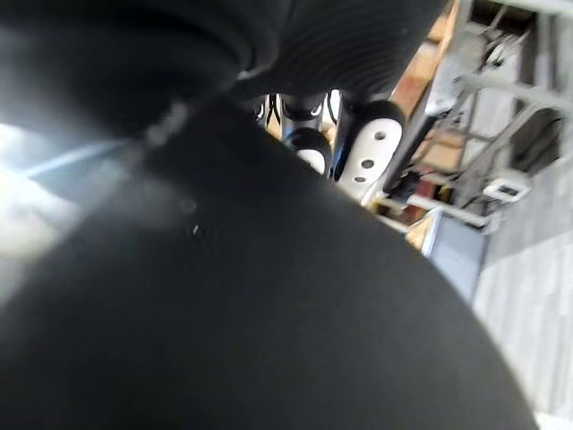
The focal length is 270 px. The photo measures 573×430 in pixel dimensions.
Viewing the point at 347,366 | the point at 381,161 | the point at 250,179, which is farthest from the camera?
the point at 381,161

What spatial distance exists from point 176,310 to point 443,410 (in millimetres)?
52

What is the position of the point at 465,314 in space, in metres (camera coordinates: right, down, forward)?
(0.048, 0.022, 0.068)

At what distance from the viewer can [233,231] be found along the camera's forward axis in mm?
63

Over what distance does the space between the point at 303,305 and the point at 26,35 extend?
5.7 centimetres

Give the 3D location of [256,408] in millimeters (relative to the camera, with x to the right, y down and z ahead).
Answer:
(-3, 29, 44)

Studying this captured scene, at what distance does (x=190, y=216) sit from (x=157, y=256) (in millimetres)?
12

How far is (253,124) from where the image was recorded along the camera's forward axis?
6.1 centimetres

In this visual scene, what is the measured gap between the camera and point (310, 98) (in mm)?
97

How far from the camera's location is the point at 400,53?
6.5cm

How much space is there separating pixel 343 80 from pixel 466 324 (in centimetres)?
6.6

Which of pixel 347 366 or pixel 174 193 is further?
pixel 174 193

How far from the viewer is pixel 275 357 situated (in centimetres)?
4.5

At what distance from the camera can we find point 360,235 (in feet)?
0.21

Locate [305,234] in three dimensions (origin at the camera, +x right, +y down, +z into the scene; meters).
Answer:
(0.007, 0.002, 0.062)

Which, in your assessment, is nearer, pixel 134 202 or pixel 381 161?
pixel 134 202

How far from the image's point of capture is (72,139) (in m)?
0.05

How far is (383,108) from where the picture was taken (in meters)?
0.09

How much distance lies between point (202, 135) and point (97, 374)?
5.0 centimetres

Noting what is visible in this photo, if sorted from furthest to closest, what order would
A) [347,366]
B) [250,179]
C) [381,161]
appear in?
[381,161]
[250,179]
[347,366]

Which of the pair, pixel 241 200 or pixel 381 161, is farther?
pixel 381 161

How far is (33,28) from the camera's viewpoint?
0.112 ft
